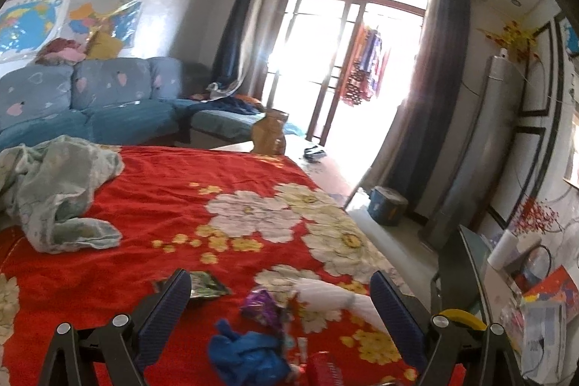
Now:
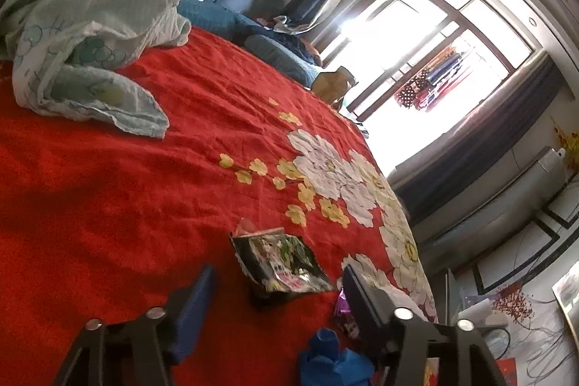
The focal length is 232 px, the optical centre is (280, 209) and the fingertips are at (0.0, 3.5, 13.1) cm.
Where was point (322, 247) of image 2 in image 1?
[233, 271]
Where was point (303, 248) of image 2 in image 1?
[208, 277]
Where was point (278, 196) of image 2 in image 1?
[194, 251]
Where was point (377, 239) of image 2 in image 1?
[299, 247]
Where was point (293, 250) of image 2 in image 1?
[198, 279]
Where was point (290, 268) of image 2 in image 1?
[194, 289]
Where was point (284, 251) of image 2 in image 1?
[193, 281]
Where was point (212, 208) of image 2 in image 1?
[150, 272]
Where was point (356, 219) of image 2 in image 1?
[271, 241]
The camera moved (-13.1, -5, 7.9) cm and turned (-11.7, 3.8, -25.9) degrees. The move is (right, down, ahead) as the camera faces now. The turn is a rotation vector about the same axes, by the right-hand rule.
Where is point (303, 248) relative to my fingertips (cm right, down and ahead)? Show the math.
Same point in image 1: (208, 277)
Lens distortion: too large to triangulate
Estimated depth ≈ 16.7 cm
Right of the camera = (x - centre x) · depth / focal length = (303 - 280) · 16.7 / 232 = 1.7 cm
Down from the camera = (y - centre y) · depth / focal length = (248 - 209) · 16.7 / 232 = 2.8 cm
Offset = (right, down, depth) - fingertips = (1.7, 2.8, 16.7) - (0.0, 3.5, 13.1) = (1.7, -0.7, 3.6) cm
Would closing now pinch that exact spot? no
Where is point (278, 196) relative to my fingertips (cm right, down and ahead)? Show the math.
Same point in image 1: (194, 251)
Lens distortion: too large to triangulate
Estimated depth ≈ 20.1 cm
Right of the camera = (x - centre x) · depth / focal length = (278 - 280) · 20.1 / 232 = -0.2 cm
Down from the camera = (y - centre y) · depth / focal length = (196 - 209) · 20.1 / 232 = -1.1 cm
Offset = (right, down, depth) - fingertips = (-0.2, -1.1, 20.1) - (0.0, 3.5, 13.1) = (-0.2, -4.6, 7.0) cm
Would closing now pinch that exact spot? no
